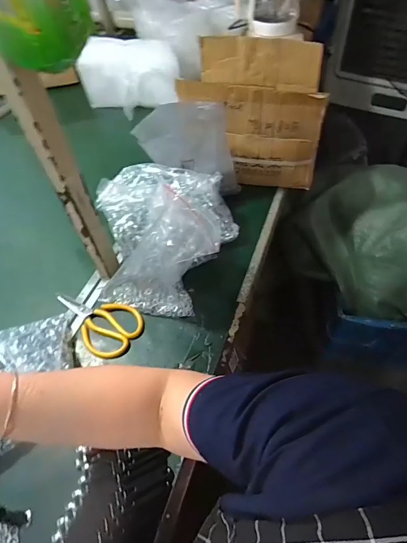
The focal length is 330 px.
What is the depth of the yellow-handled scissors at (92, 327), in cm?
61.7
